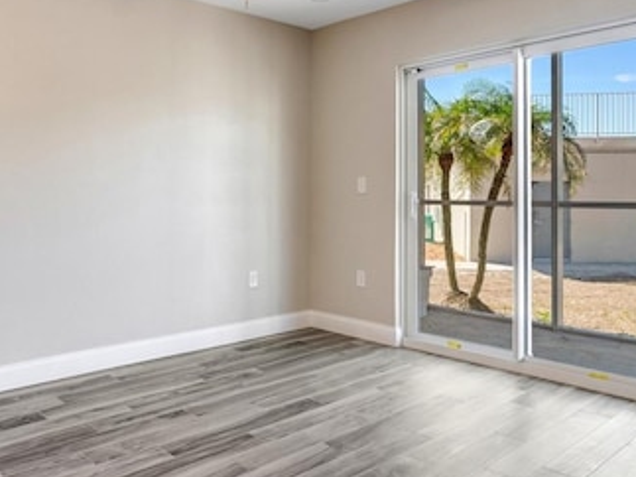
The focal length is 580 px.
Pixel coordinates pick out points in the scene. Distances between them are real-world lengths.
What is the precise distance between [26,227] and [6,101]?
0.74 metres

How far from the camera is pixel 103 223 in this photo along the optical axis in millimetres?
3663

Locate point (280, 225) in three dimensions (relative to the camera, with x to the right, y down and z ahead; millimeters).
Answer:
(-320, -119, 4768)

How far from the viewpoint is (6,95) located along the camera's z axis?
125 inches

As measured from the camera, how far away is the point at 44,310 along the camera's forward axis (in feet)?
11.2

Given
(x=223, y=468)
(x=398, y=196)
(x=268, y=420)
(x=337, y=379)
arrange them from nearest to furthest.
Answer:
(x=223, y=468) < (x=268, y=420) < (x=337, y=379) < (x=398, y=196)

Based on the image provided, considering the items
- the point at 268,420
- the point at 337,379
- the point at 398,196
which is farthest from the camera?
the point at 398,196

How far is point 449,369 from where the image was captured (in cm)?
388

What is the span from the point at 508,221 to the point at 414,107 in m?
1.12

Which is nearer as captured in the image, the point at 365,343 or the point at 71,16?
the point at 71,16

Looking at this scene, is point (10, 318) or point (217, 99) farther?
point (217, 99)

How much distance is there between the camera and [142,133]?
12.5 feet

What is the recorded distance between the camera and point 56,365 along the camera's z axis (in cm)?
349

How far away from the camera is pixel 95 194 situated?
11.8 feet

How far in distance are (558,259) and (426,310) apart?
1087 millimetres

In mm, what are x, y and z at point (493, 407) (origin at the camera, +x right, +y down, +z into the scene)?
(911, 872, 3216)

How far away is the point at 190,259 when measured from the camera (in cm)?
415

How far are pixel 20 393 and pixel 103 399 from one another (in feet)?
1.65

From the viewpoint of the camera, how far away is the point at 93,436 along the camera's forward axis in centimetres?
272

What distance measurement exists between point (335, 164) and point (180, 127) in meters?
1.37

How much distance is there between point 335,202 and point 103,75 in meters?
2.09

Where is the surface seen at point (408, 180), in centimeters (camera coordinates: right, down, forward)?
(67, -45, 441)

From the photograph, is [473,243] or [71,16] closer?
[71,16]
